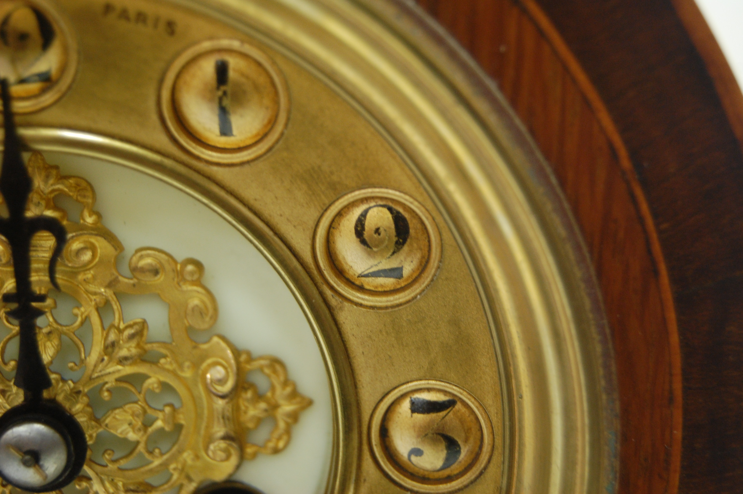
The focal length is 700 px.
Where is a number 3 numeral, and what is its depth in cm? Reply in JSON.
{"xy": [446, 438], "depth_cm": 8.2}
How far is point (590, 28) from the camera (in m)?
0.070
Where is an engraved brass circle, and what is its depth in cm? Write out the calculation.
Position in the image: (224, 102)
Endpoints: (168, 72), (282, 131)
Apparent span = sqrt((282 - 168)**2 + (131 - 72)**2) = 128 px
Physical span ~ 1.4 cm
Depth = focal length * physical span / apparent span = 700 * 1.4 / 128 = 7.7 cm
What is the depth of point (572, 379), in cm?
7.3
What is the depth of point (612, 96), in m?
0.071
